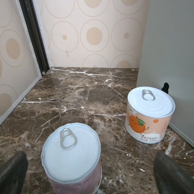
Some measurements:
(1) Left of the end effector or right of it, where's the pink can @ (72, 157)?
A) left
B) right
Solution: A
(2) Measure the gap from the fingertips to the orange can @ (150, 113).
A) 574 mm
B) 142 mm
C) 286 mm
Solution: B
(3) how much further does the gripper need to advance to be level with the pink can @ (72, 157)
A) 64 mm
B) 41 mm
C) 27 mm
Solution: B
